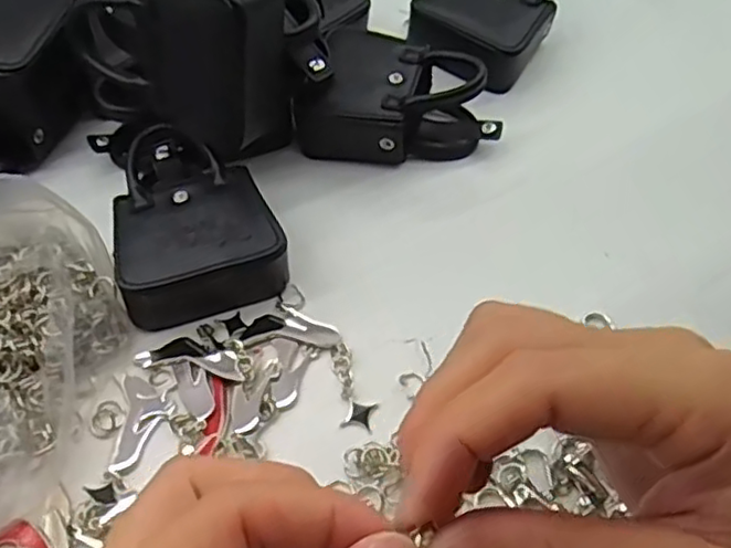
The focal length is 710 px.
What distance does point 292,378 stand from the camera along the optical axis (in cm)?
32.2

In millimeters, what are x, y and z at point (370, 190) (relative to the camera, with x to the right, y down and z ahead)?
(3, -47, 405)

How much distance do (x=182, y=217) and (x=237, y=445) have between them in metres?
0.108

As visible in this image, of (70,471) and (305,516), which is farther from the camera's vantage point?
(70,471)

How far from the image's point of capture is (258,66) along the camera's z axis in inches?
12.92

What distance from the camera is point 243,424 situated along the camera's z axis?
305mm

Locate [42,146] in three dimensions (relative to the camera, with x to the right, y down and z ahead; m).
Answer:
(-0.174, -0.069, 0.384)

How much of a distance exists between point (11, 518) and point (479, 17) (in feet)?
1.162

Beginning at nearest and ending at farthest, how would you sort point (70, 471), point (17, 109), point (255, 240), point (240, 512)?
point (240, 512) < point (70, 471) < point (255, 240) < point (17, 109)

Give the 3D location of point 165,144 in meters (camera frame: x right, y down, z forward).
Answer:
(-0.107, -0.069, 0.381)

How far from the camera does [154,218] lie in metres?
0.334

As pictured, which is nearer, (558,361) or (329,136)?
(558,361)

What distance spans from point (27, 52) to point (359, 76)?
0.167 m

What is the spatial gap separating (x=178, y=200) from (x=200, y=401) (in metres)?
0.097

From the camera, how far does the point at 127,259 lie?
318mm

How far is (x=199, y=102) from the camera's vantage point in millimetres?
341

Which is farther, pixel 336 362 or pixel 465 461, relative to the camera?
pixel 336 362

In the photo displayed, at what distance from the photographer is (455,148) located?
405 millimetres

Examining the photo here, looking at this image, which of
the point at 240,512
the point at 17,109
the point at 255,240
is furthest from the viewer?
the point at 17,109

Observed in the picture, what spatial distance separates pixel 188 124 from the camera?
1.162 ft

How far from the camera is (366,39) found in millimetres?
409

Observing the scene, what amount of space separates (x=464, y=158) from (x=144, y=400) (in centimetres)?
21.6
